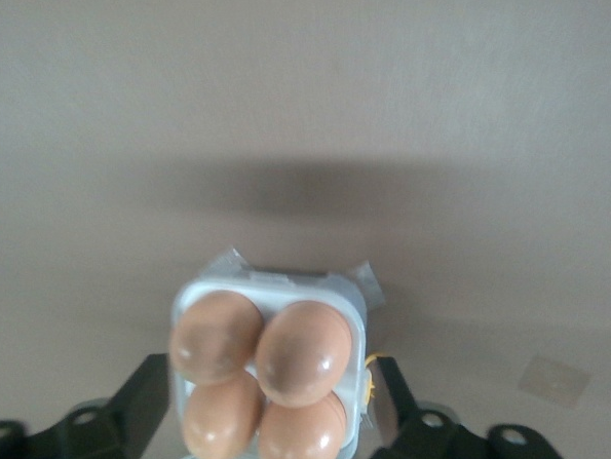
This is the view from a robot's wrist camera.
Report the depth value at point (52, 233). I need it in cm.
26.3cm.
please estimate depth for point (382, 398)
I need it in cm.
13.4cm.
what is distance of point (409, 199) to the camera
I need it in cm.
20.7cm.
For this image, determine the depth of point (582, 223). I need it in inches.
7.5in.
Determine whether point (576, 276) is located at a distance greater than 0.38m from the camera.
No.
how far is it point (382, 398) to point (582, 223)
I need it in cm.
13.6cm.
